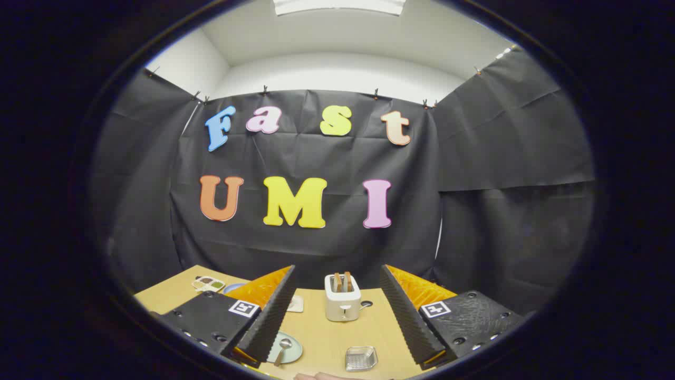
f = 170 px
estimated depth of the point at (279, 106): 38.6 in
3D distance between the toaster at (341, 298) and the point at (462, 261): 26.4 in
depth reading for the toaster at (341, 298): 18.4 in
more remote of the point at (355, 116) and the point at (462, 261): the point at (355, 116)
